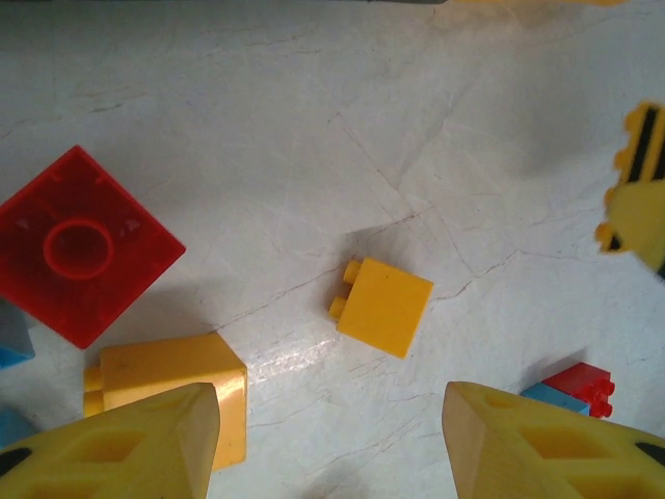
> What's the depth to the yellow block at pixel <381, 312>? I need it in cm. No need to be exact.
Somewhere near 16 cm.
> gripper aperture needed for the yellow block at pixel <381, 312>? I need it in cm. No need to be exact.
3 cm wide.
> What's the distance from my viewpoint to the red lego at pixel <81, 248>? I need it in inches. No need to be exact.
Roughly 3 in.
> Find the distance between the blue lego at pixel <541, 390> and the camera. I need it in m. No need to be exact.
Estimated at 0.25 m.
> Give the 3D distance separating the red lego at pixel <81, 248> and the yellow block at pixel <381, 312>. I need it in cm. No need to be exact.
About 10 cm, straight-line.
